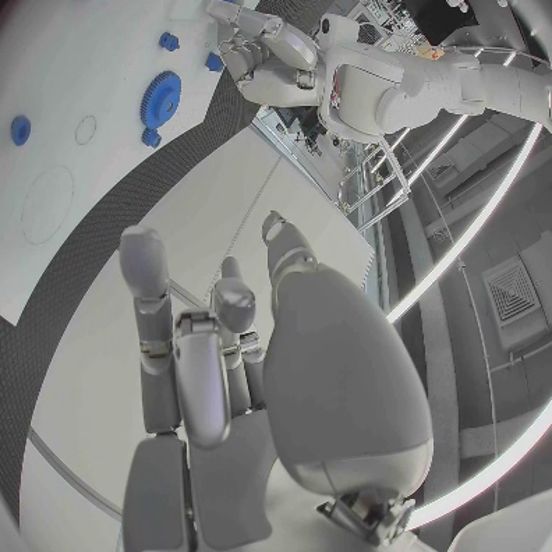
Q1. Let me know the depth of the spot at (418, 254).
A1. Roughly 2.17 meters.

Q2. Which is closer to the camera if you compare the spot at (411, 266) and the spot at (425, 365)?
A2. the spot at (425, 365)

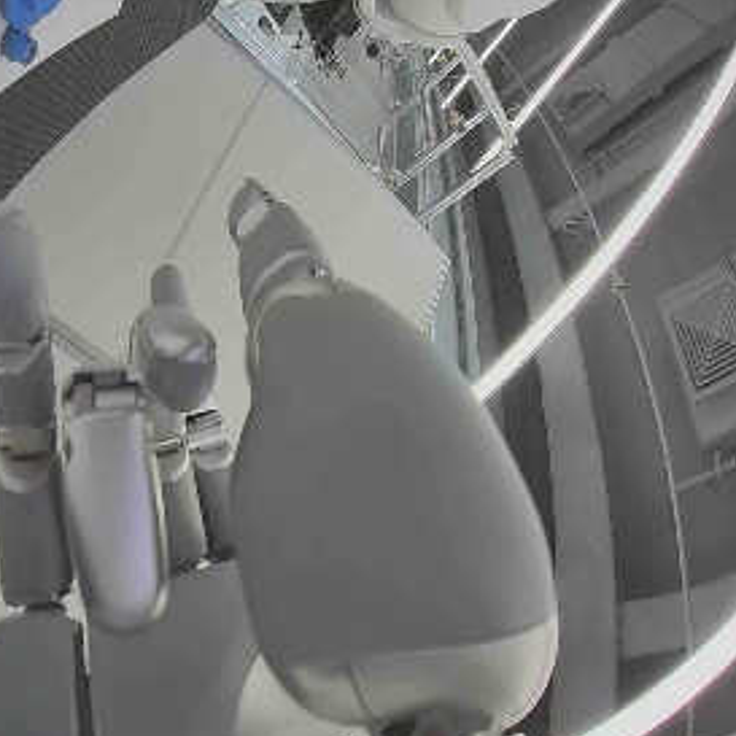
Q3. Let me know the depth of the spot at (12, 90).
A3. Roughly 0.13 meters.

Q4. Which is closer to the camera if you compare the spot at (543, 376) and the spot at (591, 510)?
A4. the spot at (591, 510)

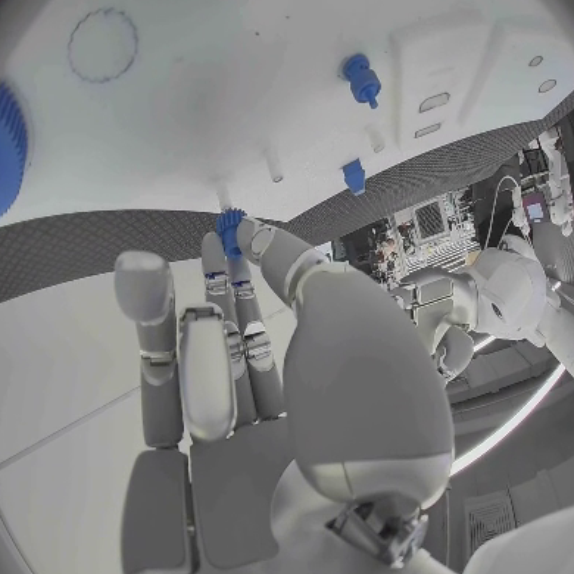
Q5. Let me know the depth of the spot at (371, 127).
A5. Roughly 0.12 meters.

Q6. Which is closer to the camera if you compare the spot at (142, 178) and the spot at (348, 149)?
A6. the spot at (142, 178)

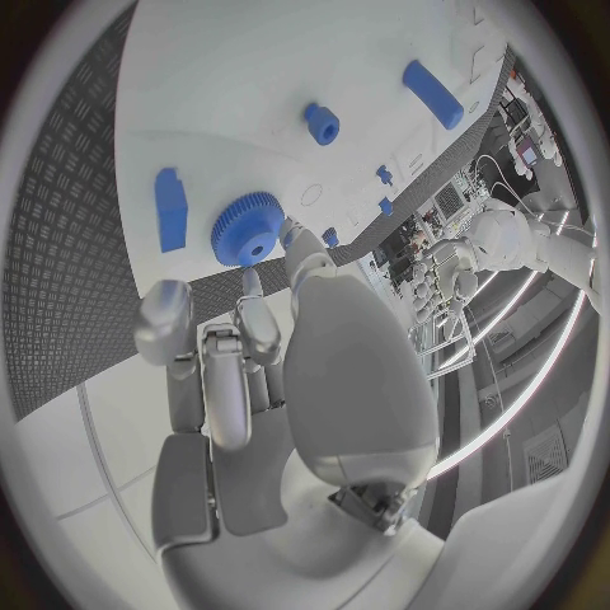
Q7. Let me know the depth of the spot at (264, 187).
A7. Roughly 0.11 meters.

Q8. Which is closer to the camera if you compare the spot at (268, 235) and the spot at (151, 253)?
A8. the spot at (151, 253)

